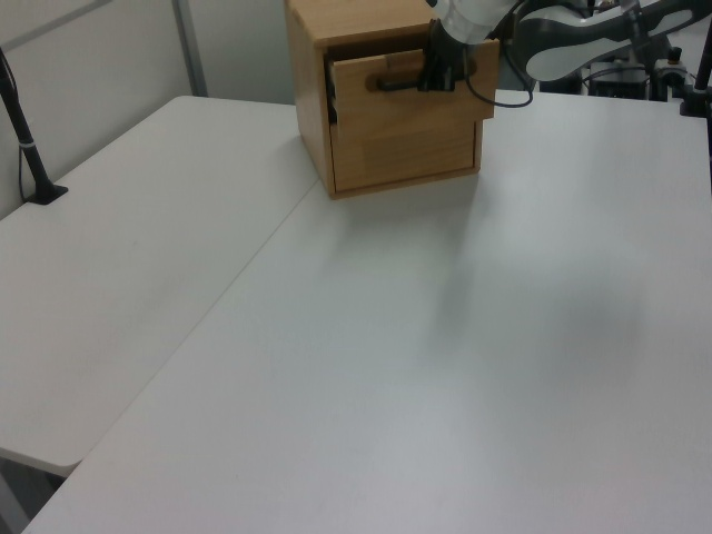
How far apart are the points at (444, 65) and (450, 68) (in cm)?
1.2
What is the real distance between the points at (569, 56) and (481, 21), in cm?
14.5
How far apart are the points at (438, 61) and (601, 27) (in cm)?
29.8
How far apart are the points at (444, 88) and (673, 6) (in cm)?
36.6
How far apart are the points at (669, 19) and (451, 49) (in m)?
0.32
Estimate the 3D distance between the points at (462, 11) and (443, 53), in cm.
10.0
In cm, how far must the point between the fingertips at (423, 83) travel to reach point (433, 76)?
5.1
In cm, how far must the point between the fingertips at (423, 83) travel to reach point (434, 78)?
5.4
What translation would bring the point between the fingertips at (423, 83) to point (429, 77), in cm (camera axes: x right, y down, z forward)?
0.5, 0.5, -6.0
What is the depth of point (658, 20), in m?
0.84
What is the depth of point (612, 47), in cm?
88.6
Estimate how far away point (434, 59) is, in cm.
110.0
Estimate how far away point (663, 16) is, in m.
0.84
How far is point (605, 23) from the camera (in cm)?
86.1
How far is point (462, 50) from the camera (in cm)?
104.3
